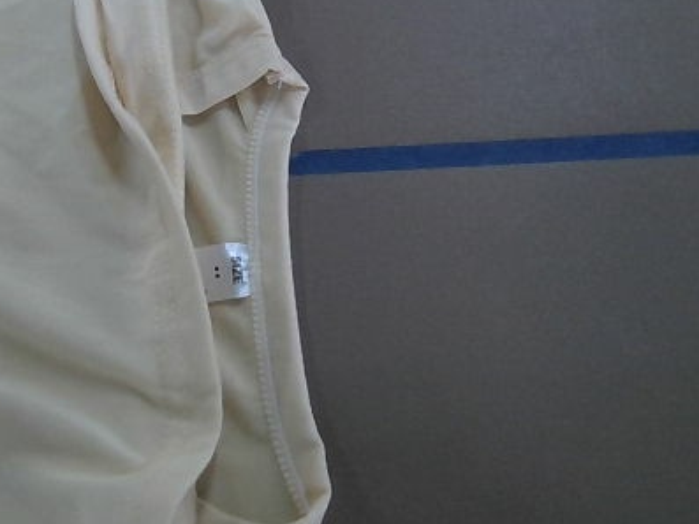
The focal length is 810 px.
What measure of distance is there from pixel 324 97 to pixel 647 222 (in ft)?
0.417

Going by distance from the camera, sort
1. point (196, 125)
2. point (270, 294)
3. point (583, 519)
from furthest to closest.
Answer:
1. point (196, 125)
2. point (270, 294)
3. point (583, 519)

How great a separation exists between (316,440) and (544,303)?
0.302 ft

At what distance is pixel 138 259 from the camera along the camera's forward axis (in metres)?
0.286

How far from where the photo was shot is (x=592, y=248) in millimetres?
292

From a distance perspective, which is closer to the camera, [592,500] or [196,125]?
[592,500]

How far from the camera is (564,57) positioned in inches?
12.40

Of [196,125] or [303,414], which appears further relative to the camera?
[196,125]

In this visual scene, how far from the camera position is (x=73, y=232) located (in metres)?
0.291

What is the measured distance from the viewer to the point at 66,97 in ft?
0.999

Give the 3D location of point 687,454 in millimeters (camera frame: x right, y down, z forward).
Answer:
(108, 62, 270)

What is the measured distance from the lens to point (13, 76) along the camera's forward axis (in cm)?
30.9

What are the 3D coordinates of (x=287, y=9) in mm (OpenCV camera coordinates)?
(-25, -103, 328)

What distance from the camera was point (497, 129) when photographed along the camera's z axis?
307 millimetres

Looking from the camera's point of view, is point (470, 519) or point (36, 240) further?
point (36, 240)

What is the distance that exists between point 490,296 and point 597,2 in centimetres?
12.9

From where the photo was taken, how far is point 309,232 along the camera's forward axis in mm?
298

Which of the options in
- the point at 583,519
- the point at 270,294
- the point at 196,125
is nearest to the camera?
the point at 583,519

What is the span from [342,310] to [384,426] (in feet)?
0.140

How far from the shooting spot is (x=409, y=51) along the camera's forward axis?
1.046 feet

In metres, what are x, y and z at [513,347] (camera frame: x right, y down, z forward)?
(0.056, 0.029, 0.282)

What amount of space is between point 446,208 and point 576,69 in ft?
0.250

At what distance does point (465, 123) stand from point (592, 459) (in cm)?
12.7
